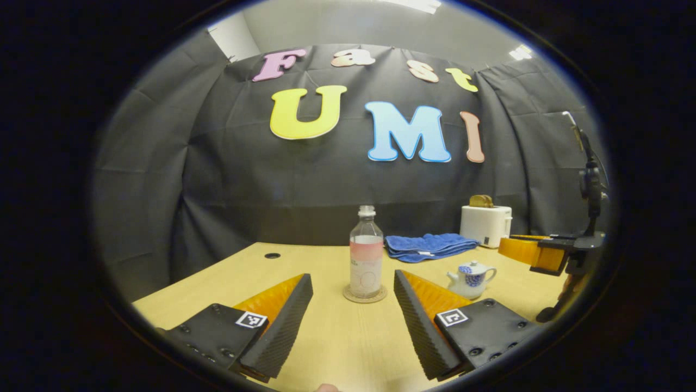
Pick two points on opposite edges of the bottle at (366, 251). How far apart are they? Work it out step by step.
Actual size ≈ 6.1 cm
Edge pixels: (350, 251), (382, 251)
Size in the image = 382 − 350 = 32 px
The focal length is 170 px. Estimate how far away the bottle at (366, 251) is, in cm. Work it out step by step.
Depth = focal length × actual size ÷ size in the image = 170 × 6.1 ÷ 32 = 32.4 cm
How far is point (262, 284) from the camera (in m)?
0.34
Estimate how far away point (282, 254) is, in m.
0.57
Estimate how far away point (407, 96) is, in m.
0.67
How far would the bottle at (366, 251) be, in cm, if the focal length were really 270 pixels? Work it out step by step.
Depth = focal length × actual size ÷ size in the image = 270 × 6.1 ÷ 32 = 51.5 cm
